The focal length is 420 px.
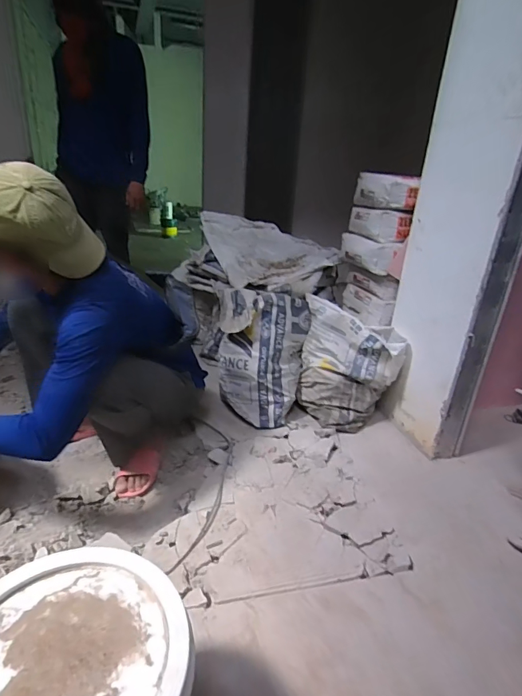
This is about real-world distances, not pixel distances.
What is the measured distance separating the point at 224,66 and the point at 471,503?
2.488 metres

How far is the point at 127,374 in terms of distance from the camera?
101.6 centimetres

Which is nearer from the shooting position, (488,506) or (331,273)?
(488,506)

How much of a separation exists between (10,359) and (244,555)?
4.918 ft

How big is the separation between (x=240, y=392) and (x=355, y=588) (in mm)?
749

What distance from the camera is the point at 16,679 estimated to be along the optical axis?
19.28 inches

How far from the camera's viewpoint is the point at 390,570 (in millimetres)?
1025

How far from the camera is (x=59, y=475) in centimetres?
127.2

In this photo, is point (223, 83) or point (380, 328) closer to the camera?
point (380, 328)

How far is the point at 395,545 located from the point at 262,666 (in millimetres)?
463

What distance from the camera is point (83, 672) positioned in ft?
1.636

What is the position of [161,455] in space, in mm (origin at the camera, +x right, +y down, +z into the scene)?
(-323, 349, 1345)

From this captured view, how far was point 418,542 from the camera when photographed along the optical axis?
1108 mm

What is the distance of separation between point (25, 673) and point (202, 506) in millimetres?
682

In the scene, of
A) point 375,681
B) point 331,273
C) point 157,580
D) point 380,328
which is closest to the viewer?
point 157,580

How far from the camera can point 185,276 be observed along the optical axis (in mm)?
2076

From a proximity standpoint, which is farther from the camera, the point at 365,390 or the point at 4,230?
the point at 365,390

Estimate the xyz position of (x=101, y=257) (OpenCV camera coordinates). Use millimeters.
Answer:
(-372, -210, 972)

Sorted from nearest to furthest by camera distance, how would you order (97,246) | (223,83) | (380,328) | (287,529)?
(97,246) → (287,529) → (380,328) → (223,83)

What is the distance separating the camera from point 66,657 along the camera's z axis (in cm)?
51.1

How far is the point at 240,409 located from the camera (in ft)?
5.089

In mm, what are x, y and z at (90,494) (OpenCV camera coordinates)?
(-485, 415, 1181)

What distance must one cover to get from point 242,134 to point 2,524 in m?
2.442
